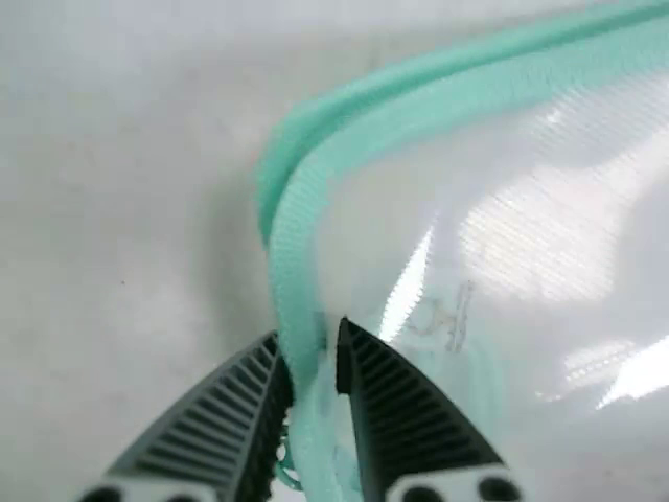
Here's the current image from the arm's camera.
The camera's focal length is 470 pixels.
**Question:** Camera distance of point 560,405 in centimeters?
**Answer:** 17.0 centimetres.

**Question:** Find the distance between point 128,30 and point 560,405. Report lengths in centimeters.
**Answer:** 18.7 centimetres.

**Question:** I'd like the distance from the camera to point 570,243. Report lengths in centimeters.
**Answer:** 15.7 centimetres.

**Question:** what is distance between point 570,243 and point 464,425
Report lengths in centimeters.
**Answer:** 9.2 centimetres.

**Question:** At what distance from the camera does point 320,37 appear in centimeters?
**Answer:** 13.9 centimetres.

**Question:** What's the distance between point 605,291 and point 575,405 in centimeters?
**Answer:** 4.2 centimetres.

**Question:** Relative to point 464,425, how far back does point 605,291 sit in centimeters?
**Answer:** 7.3 centimetres.

